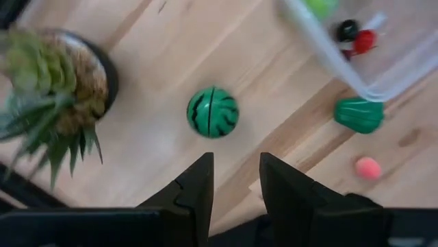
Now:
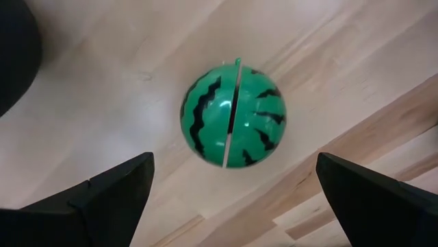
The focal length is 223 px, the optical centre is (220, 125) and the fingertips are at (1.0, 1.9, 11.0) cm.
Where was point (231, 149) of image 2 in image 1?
[211, 125]
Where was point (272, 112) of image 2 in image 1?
[229, 106]
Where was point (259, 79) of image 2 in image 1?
[222, 92]
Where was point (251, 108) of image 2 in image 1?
[218, 105]
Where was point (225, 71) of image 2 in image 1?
[206, 90]
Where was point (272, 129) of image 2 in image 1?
[231, 115]
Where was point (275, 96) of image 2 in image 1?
[230, 99]
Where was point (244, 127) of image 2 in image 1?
[216, 114]
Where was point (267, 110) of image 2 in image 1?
[228, 105]
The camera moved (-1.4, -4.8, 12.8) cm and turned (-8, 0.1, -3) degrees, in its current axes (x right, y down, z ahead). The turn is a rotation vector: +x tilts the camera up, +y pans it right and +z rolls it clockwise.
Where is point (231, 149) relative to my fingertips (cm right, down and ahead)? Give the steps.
Match in image 1: (211, 125)
Lens distortion: small
With the camera's turn undone = (211, 125) rotated by (8, -0.1, 3) degrees = (211, 93)
Disparity in y = 93 − 149 = -56 px
Pixels from centre = 93 − 125 = -32 px
Depth = (focal length × move down − pixels from centre × move ahead) ÷ disparity = (223 × (-4.8) − (-32) × 12.8) ÷ (-56) = (-1070.4 − (-409.6)) ÷ (-56) = -660.8 ÷ (-56) = 11.8 cm
Right of the camera = (x − centre x) × depth ÷ focal length = (231 − 220) × 11.8 ÷ 223 = 0.6 cm
Down from the camera = (y − centre y) × depth ÷ focal length = (149 − 125) × 11.8 ÷ 223 = 1.3 cm
Offset = (right, down, depth) − fingertips = (0.6, 1.3, 11.8) − (1.0, 1.9, 11.0) = (-0.4, -0.6, 0.8) cm
Between the fingers? maybe
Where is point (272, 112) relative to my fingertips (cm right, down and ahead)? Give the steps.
Match in image 1: (229, 106)
Lens distortion: small
With the camera's turn undone = (229, 106) rotated by (8, -0.1, 3) degrees = (231, 75)
Disparity in x = 231 − 272 = -41 px
Pixels from centre = 231 − 220 = 11 px
Depth = (focal length × move right − pixels from centre × move ahead) ÷ disparity = (223 × (-1.4) − 11 × 12.8) ÷ (-41) = (-312.2 − 140.8) ÷ (-41) = -453 ÷ (-41) = 11.0 cm
Right of the camera = (x − centre x) × depth ÷ focal length = (272 − 220) × 11.0 ÷ 223 = 2.6 cm
Down from the camera = (y − centre y) × depth ÷ focal length = (112 − 125) × 11.0 ÷ 223 = -0.6 cm
Offset = (right, down, depth) − fingertips = (2.6, -0.6, 11.0) − (1.0, 1.9, 11.0) = (1.6, -2.5, 0.0) cm
Between the fingers? no
